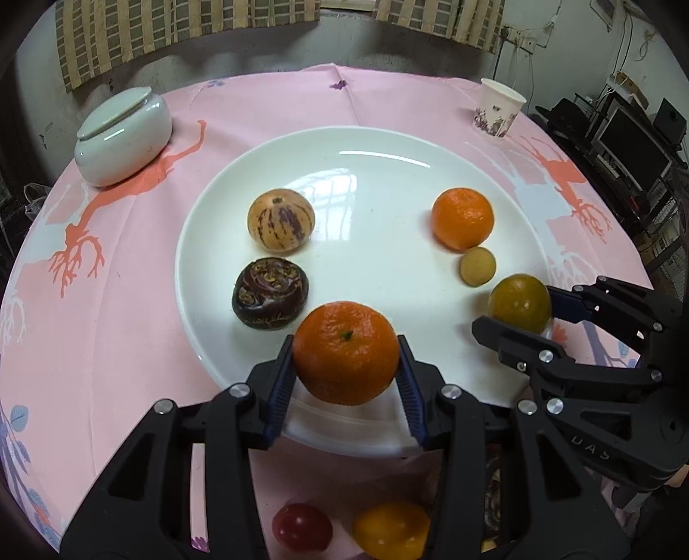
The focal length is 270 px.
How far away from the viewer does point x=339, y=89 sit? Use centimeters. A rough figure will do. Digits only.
32
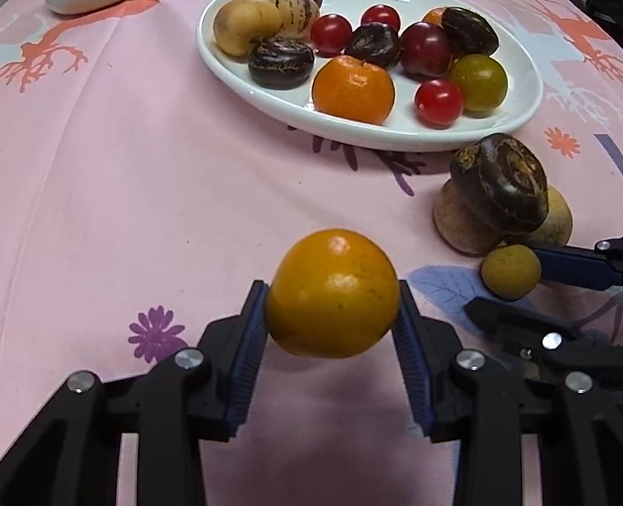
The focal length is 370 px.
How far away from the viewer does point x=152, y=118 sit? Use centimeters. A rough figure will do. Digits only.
20
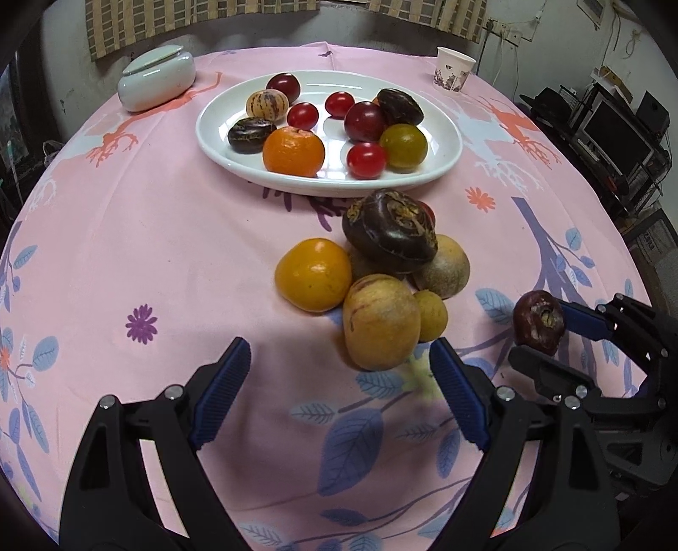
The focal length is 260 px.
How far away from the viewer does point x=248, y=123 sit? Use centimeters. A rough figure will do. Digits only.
19
